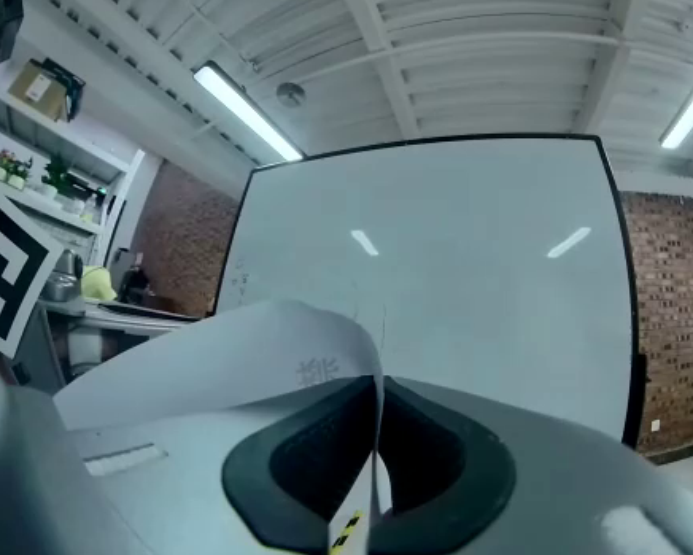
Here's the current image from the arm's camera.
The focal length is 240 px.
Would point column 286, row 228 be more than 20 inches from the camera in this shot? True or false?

True.

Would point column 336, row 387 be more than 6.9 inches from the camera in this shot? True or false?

False.

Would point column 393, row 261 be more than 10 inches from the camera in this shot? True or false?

True.

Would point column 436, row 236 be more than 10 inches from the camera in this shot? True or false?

True.

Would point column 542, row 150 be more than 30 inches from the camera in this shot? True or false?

False.

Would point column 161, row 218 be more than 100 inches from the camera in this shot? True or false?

True.

